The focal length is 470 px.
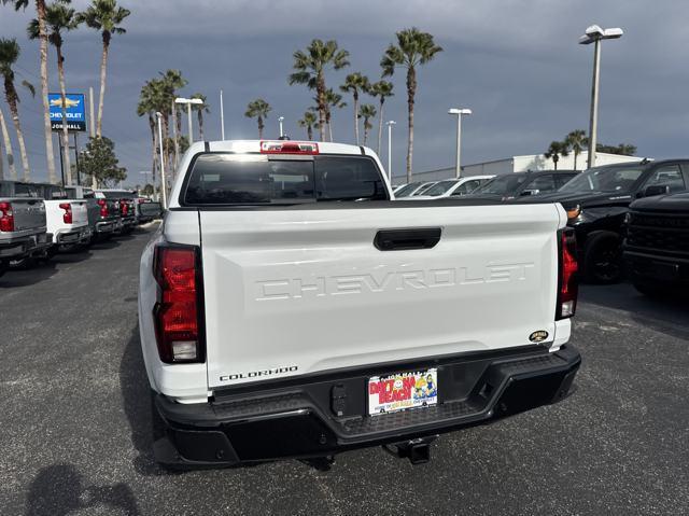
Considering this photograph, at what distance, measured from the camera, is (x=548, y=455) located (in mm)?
2959

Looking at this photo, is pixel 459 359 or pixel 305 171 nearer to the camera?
pixel 459 359

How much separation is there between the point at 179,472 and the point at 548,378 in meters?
2.13

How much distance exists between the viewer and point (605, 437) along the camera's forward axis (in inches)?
124

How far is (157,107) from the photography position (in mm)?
47281

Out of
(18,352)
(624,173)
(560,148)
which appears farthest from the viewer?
(560,148)

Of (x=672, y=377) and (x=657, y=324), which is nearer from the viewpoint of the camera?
(x=672, y=377)

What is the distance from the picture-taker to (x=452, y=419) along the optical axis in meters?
2.28

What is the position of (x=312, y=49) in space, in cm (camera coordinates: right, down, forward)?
(-230, -1513, 3434)

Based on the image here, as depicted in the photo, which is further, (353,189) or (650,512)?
(353,189)

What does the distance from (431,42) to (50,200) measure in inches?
1070

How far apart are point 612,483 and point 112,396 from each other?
142 inches

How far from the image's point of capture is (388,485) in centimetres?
265

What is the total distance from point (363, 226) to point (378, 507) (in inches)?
58.6

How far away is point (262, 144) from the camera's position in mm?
3900

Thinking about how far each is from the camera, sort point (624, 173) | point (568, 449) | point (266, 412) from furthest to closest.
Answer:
point (624, 173) → point (568, 449) → point (266, 412)

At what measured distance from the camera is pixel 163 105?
152ft

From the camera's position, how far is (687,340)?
5004 millimetres

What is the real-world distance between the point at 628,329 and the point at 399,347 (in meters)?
4.37

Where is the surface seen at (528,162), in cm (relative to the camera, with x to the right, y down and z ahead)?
(2372, -1238, 6125)

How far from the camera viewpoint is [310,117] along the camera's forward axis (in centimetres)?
6125

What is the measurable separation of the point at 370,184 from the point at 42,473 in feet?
10.5

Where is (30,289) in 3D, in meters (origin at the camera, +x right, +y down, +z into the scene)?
(-5.64, 0.56, 8.52)
